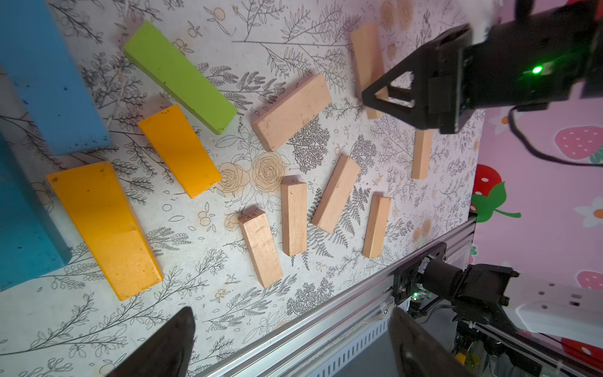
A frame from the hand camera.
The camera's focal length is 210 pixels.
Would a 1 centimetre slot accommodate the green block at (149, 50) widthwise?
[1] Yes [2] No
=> [2]
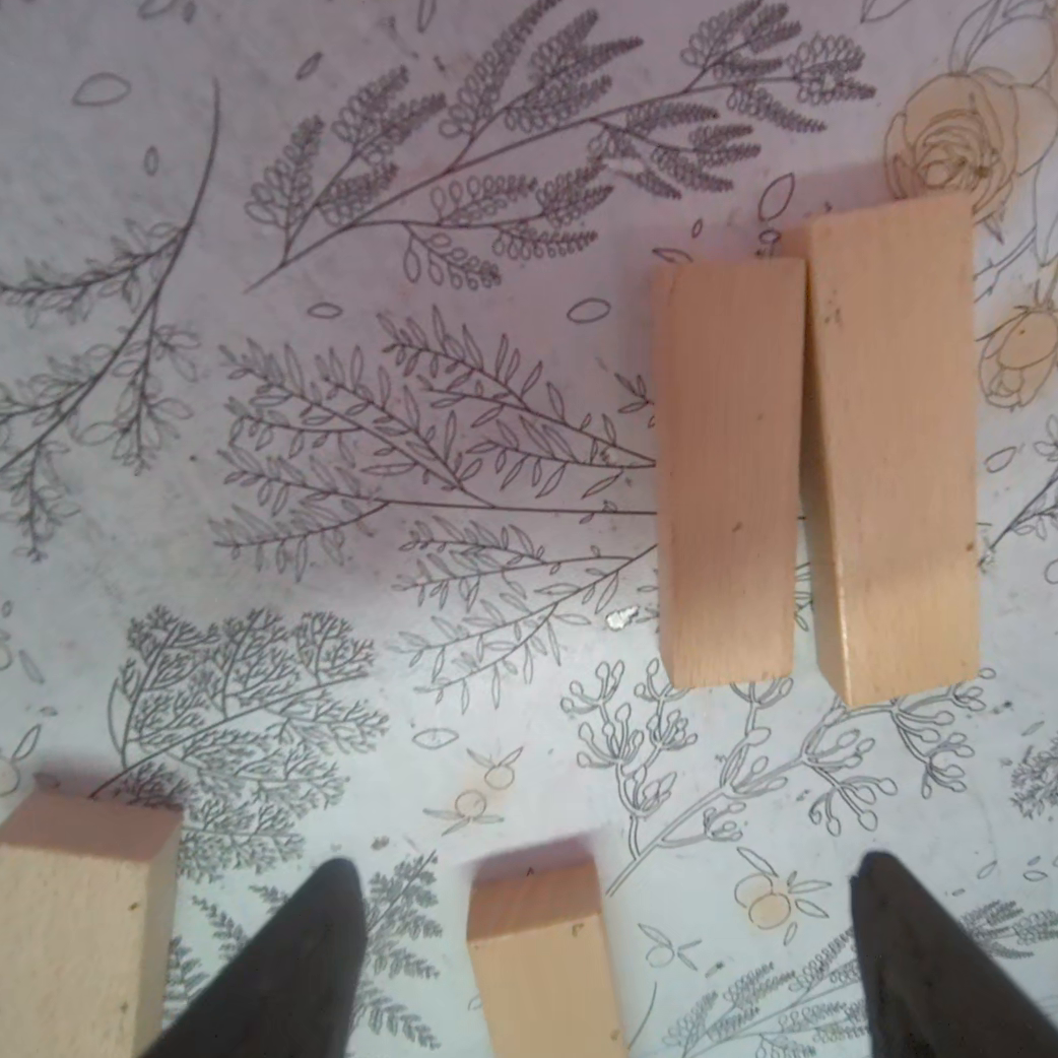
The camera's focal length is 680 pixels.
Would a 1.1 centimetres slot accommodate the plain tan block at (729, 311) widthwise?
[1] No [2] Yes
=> [1]
